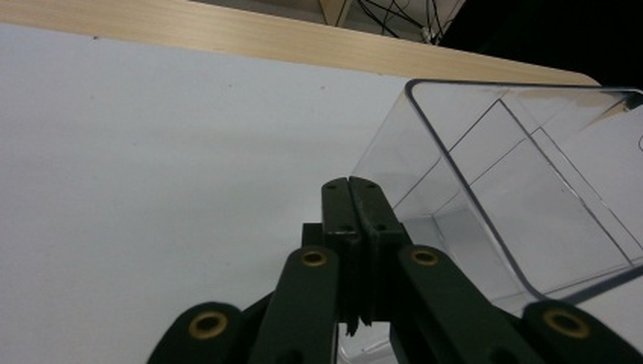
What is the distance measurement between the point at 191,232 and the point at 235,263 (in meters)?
0.025

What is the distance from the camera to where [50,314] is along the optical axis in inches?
4.66

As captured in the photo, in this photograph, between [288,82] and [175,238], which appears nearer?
[175,238]

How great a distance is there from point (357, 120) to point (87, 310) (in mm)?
182

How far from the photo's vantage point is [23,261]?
4.92 inches

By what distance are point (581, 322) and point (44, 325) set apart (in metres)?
0.157

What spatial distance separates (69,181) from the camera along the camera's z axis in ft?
0.484

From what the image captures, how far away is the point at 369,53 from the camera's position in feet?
1.071

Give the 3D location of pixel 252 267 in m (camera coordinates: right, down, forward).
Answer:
(-0.032, 0.039, 0.151)

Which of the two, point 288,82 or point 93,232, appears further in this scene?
point 288,82

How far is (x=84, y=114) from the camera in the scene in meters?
0.169

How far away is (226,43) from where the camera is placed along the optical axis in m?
0.269

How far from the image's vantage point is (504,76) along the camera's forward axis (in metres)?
0.390

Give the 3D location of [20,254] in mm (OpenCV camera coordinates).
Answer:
(-116, 28, 126)

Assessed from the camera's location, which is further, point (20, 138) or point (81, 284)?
point (20, 138)

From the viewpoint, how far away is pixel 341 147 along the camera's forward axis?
212 mm

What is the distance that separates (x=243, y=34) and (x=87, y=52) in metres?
0.126
